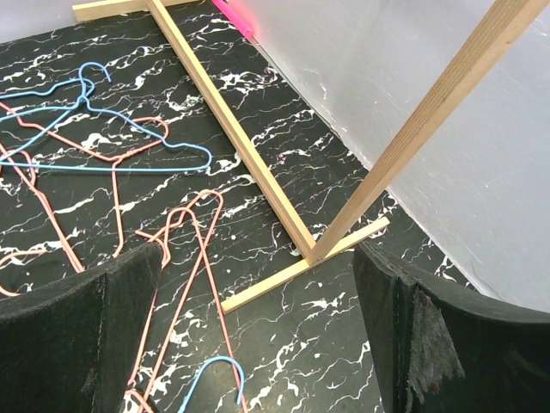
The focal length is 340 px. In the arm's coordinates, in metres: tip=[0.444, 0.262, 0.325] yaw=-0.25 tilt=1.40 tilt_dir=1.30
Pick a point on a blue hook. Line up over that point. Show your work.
Blue hook: at (220, 357)
Going straight down, the gripper lands at: (226, 346)
Offset right in the picture ≈ -0.007 m
Offset up in the picture ≈ -0.013 m
Picture right, in the arm's axes = (cos(yaw), sin(yaw)) = (cos(-0.25), sin(-0.25)) = (0.969, -0.247)
Picture up, in the arm's axes = (-sin(yaw), cos(yaw)) = (0.247, 0.969)
Move = offset right × picture right + offset up × picture up = -0.007 × (0.969, -0.247) + (-0.013) × (0.247, 0.969) = (-0.010, -0.011) m
Goal = tip + move = (0.444, 0.262) + (-0.010, -0.011) = (0.434, 0.251) m
Length of the move = √((-0.010)² + (-0.011)²) = 0.015 m
Lined up to begin with (within 0.02 m)? 0.015 < 0.02, so yes
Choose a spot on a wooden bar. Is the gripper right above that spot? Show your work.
Wooden bar: at (298, 232)
Going straight down, the gripper lands at: (226, 346)
Offset right in the picture ≈ 0.086 m
Offset up in the picture ≈ 0.139 m
Picture right, in the arm's axes = (cos(yaw), sin(yaw)) = (cos(-0.25), sin(-0.25)) = (0.969, -0.247)
Picture up, in the arm's axes = (-sin(yaw), cos(yaw)) = (0.247, 0.969)
Move = offset right × picture right + offset up × picture up = 0.086 × (0.969, -0.247) + 0.139 × (0.247, 0.969) = (0.118, 0.113) m
Goal = tip + move = (0.444, 0.262) + (0.118, 0.113) = (0.562, 0.375) m
Length of the move = √(0.118² + 0.113²) = 0.163 m
Lined up (within 0.02 m)? 0.163 ≥ 0.02, so no
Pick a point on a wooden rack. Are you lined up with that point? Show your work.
Wooden rack: at (509, 17)
Going straight down, the gripper lands at: (226, 346)
Offset right in the picture ≈ 0.101 m
Offset up in the picture ≈ 0.084 m
Picture right, in the arm's axes = (cos(yaw), sin(yaw)) = (cos(-0.25), sin(-0.25)) = (0.969, -0.247)
Picture up, in the arm's axes = (-sin(yaw), cos(yaw)) = (0.247, 0.969)
Move = offset right × picture right + offset up × picture up = 0.101 × (0.969, -0.247) + 0.084 × (0.247, 0.969) = (0.119, 0.056) m
Goal = tip + move = (0.444, 0.262) + (0.119, 0.056) = (0.563, 0.318) m
Length of the move = √(0.119² + 0.056²) = 0.132 m
Lined up (within 0.02 m)? 0.132 ≥ 0.02, so no
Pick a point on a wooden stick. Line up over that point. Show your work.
Wooden stick: at (229, 305)
Going straight down, the gripper lands at: (226, 346)
Offset right in the picture ≈ 0.001 m
Offset up in the picture ≈ 0.042 m
Picture right, in the arm's axes = (cos(yaw), sin(yaw)) = (cos(-0.25), sin(-0.25)) = (0.969, -0.247)
Picture up, in the arm's axes = (-sin(yaw), cos(yaw)) = (0.247, 0.969)
Move = offset right × picture right + offset up × picture up = 0.001 × (0.969, -0.247) + 0.042 × (0.247, 0.969) = (0.011, 0.040) m
Goal = tip + move = (0.444, 0.262) + (0.011, 0.040) = (0.455, 0.302) m
Length of the move = √(0.011² + 0.040²) = 0.041 m
Lined up to begin with (within 0.02 m)? 0.041 ≥ 0.02, so no
